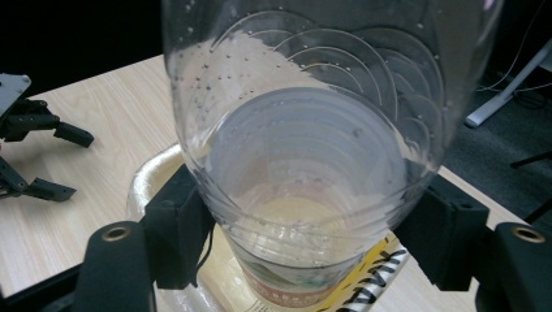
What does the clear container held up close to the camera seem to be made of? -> It seems to be made of transparent plastic.
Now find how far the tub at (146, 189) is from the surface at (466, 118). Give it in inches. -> Approx. 66.3 in.
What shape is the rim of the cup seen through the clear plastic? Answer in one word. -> Round
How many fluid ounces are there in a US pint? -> There are 16 US fluid ounces in a US pint.
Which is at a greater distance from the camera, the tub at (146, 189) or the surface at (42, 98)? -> The surface at (42, 98).
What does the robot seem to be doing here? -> Gripping and handling a clear container
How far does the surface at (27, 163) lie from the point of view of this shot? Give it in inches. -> Approx. 13.8 in.
